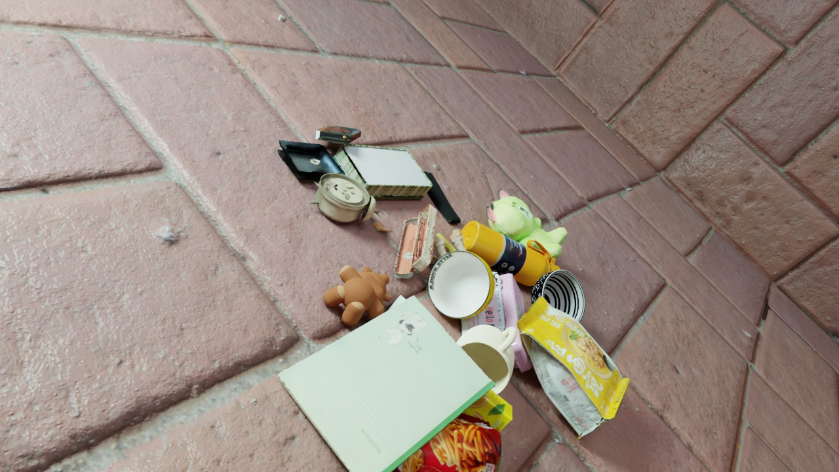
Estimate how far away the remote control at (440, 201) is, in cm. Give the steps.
Edges: (424, 172), (456, 224)
Physical size parallel to the image plane ≈ 13.6 cm
Size in pixels = sqrt((456 - 424)^2 + (224 - 172)^2) = 61 px
Focal length ≈ 600 px
Depth = focal length * physical size / size in pixels = 600 * 13.6 / 61 = 133.8 cm
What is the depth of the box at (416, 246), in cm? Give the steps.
Edges: (421, 210), (411, 277)
Physical size parallel to the image plane ≈ 12.4 cm
Size in pixels = sqrt((421 - 411)^2 + (277 - 210)^2) = 68 px
Depth = focal length * physical size / size in pixels = 600 * 12.4 / 68 = 109.4 cm
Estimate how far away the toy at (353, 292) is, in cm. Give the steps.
Edges: (323, 296), (392, 296)
Physical size parallel to the image plane ≈ 10.7 cm
Size in pixels = 392 - 323 = 69 px
Depth = focal length * physical size / size in pixels = 600 * 10.7 / 69 = 93.0 cm
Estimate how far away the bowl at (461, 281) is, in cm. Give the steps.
Edges: (460, 250), (460, 319)
Physical size parallel to the image plane ≈ 12.1 cm
Size in pixels = 319 - 250 = 69 px
Depth = focal length * physical size / size in pixels = 600 * 12.1 / 69 = 105.2 cm
